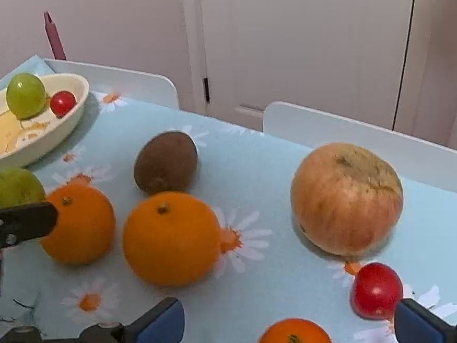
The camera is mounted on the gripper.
To crop the green round fruit located at (15, 186) out of this picture while leaving the brown kiwi in, which edge, right or left, should the crop come from?
Left.

For someone facing the lens head-on, which arm, right or left, would have to reach across their body to touch the green round fruit located at (15, 186)?
Left.

If you edit the photo so the small red tomato located at (378, 287) and the brown kiwi trade places, would the brown kiwi then be on the left or right of the small red tomato located at (378, 287)?
Right.

For a narrow frame that holds only half the photo, left or right, which half should go in so the small red tomato located at (378, 287) is included?
Right.

